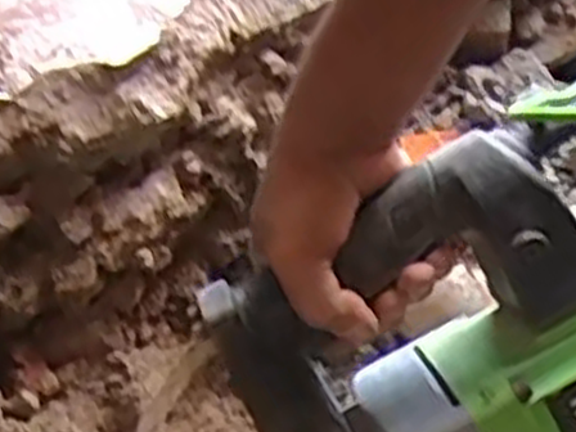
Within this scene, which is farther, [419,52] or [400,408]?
[400,408]

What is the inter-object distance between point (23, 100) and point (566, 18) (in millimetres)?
602

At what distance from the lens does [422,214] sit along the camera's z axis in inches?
19.71

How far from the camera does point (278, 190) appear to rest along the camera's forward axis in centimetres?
48.0

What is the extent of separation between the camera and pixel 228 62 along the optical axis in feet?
2.369

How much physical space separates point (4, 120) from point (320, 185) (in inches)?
9.51

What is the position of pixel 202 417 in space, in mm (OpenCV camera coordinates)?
(-69, 161, 803)

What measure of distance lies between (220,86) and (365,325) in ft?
0.924

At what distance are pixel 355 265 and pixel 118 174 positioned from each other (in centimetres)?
22.9

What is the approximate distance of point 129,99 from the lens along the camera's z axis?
2.090 feet

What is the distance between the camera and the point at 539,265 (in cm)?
50.0

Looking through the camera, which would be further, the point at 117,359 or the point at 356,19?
the point at 117,359

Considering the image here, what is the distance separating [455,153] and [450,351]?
0.389ft

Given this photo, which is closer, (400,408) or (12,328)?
(400,408)

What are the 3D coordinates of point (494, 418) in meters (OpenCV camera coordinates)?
(0.103, 0.101, 0.515)

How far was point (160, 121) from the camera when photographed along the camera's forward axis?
0.657m

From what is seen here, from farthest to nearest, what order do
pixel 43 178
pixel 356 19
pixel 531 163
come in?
pixel 43 178, pixel 531 163, pixel 356 19

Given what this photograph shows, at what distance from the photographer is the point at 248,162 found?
29.72 inches

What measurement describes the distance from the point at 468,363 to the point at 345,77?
0.580 ft

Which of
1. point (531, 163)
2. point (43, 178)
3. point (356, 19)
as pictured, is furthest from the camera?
point (43, 178)

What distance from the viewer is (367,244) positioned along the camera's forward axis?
50.1cm

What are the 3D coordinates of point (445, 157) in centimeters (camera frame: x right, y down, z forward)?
(7.8, -3.0, 50.3)

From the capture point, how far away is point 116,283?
0.687 m
